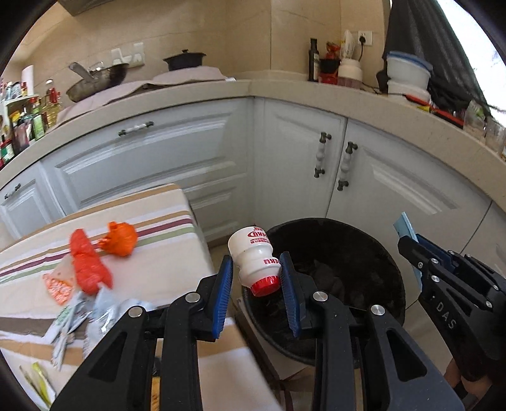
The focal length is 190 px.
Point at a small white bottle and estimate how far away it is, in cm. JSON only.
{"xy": [250, 247], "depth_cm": 10.8}
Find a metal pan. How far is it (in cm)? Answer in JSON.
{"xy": [114, 77], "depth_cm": 47.3}
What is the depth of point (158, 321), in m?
0.063
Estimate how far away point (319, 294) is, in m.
0.075
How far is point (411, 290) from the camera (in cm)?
30.2
